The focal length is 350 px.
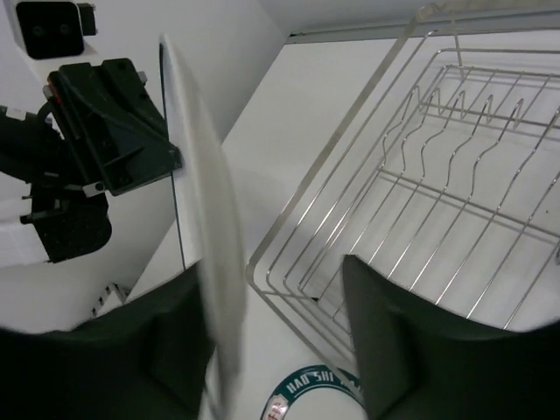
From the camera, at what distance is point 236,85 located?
34.72 inches

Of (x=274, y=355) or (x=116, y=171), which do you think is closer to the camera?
(x=116, y=171)

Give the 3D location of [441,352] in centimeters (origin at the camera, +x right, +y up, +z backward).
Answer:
(2.6, -2.3, -5.6)

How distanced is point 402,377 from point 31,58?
1.091 feet

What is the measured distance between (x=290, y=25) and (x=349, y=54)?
0.28 m

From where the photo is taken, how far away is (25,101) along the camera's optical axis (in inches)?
24.90

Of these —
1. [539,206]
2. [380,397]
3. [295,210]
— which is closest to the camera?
[380,397]

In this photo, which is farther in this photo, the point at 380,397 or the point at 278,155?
the point at 278,155

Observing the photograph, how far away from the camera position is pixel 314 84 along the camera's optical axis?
0.67 meters

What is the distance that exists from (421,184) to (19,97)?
711 millimetres

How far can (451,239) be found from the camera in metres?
0.39

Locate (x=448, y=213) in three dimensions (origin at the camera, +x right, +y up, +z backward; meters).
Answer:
(0.190, 0.001, -0.402)

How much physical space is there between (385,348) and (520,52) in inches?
19.82

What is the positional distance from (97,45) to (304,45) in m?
0.42

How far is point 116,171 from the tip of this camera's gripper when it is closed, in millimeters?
182

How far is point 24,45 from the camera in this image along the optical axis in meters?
0.26

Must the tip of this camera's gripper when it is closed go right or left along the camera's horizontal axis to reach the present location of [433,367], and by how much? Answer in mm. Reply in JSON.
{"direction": "right", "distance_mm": 28}

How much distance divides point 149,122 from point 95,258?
0.68 meters

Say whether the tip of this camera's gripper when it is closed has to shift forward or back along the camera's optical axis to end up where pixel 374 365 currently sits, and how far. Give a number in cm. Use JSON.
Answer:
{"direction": "back", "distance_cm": 5.1}

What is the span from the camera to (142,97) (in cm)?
27.0

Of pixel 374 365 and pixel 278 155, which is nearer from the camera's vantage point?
pixel 374 365

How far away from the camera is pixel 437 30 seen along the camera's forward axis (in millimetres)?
538

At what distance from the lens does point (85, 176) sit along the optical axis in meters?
0.28

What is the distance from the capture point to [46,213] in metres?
0.33

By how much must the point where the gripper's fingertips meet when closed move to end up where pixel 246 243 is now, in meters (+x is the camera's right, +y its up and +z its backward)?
(-0.066, -0.029, -0.441)

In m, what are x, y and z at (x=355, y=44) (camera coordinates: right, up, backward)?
(0.131, 0.322, -0.647)

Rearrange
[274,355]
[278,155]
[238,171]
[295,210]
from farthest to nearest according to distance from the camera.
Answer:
1. [238,171]
2. [278,155]
3. [295,210]
4. [274,355]
